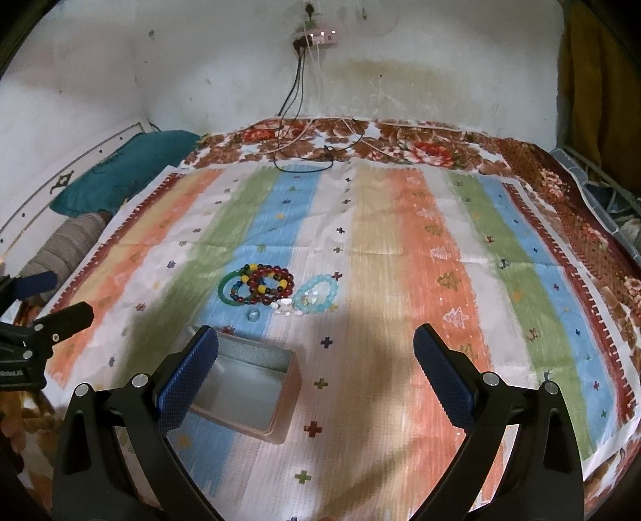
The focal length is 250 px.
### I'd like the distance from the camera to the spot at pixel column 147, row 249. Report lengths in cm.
47.1 cm

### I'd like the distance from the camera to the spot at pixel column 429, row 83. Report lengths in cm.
71.1 cm

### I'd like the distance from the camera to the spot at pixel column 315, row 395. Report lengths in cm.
25.5 cm

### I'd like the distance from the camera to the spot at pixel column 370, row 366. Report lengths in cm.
27.6 cm

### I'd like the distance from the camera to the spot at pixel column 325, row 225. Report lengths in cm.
48.3 cm

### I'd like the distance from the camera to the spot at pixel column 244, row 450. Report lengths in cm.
20.0 cm

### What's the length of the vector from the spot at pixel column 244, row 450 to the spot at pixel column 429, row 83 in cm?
116.1 cm

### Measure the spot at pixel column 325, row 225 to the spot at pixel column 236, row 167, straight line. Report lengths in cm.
47.0 cm

